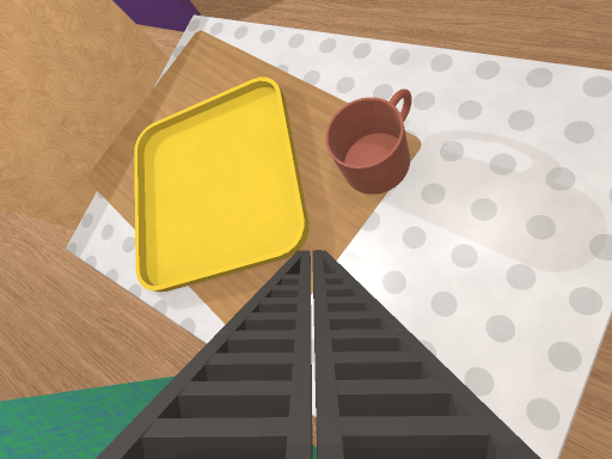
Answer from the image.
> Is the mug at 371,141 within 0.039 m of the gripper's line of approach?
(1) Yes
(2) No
2
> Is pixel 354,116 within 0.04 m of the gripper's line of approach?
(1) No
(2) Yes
1
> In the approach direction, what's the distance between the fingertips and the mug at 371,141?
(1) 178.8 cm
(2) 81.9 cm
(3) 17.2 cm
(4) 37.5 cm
4
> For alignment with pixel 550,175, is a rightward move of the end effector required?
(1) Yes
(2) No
1
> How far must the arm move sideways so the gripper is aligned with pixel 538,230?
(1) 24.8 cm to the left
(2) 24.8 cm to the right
2
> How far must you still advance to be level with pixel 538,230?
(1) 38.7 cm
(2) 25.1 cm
2
